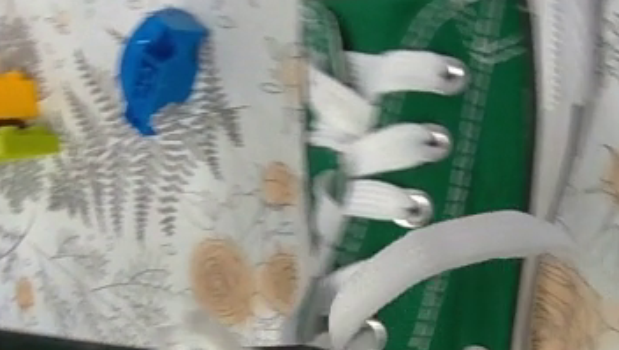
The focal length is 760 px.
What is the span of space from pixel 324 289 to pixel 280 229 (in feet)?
0.334

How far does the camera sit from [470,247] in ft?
0.588

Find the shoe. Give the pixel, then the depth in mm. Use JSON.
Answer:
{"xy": [472, 113], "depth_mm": 197}

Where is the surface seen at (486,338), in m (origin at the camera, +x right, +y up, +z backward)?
(0.049, -0.045, -0.205)

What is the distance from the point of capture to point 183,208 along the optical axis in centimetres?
34.3

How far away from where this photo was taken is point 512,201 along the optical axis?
0.202 meters

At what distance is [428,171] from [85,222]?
0.250m

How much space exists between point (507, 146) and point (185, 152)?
17.5 cm

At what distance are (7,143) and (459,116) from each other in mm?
264

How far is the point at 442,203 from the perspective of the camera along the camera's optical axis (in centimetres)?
19.6

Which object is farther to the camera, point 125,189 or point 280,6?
point 125,189

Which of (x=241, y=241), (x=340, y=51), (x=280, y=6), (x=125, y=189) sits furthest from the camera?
(x=125, y=189)

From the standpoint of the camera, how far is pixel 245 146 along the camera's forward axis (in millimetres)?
314

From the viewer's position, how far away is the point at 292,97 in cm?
29.4

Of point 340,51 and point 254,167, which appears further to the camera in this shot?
point 254,167

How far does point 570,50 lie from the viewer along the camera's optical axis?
202 millimetres

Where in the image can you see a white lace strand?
(436,254)

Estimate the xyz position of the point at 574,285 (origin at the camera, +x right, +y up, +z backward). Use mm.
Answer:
(80, -33, -224)

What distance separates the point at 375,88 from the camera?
204mm
